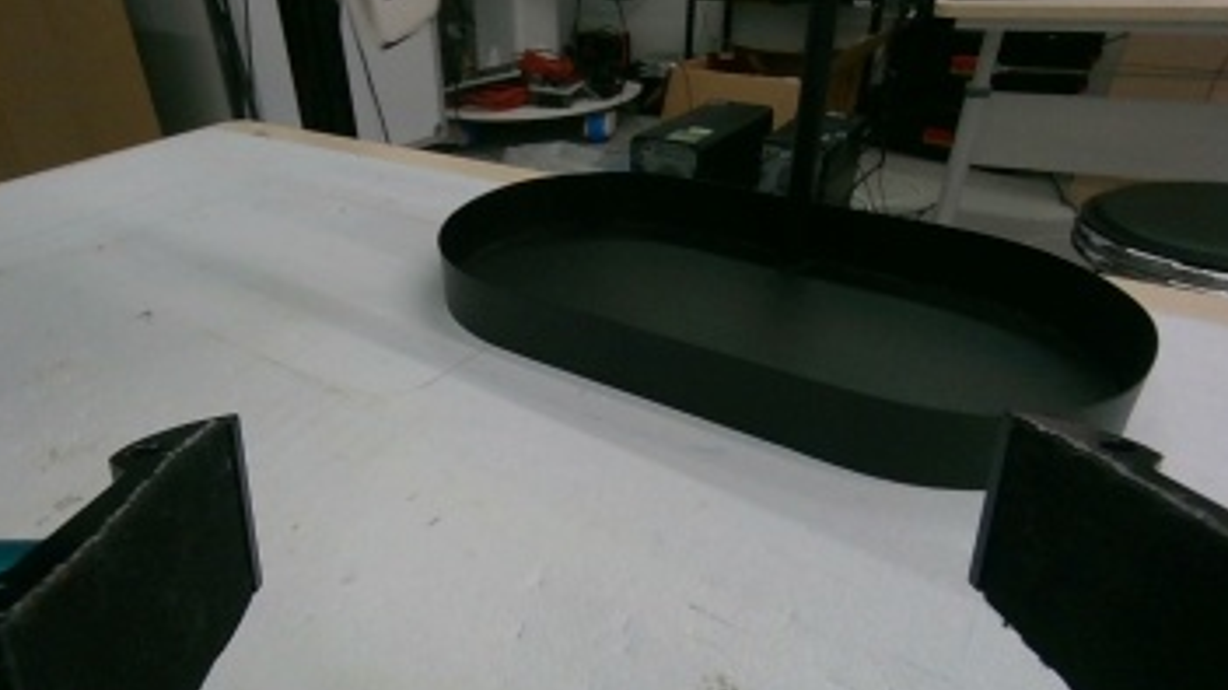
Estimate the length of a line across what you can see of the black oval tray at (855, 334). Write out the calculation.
Actual size ≈ 28.3 cm
Edge pixels: (443, 247), (1130, 400)
Size in the image = √((1130 − 443)² + (400 − 247)²) = 704 px
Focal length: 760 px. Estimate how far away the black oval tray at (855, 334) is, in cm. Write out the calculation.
Depth = focal length × actual size / size in the image = 760 × 28.3 / 704 = 30.6 cm
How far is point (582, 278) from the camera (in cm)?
38.3
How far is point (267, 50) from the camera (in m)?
1.55
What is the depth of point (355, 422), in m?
0.29
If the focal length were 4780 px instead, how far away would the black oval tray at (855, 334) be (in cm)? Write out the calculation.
Depth = focal length × actual size / size in the image = 4780 × 28.3 / 704 = 192.2 cm
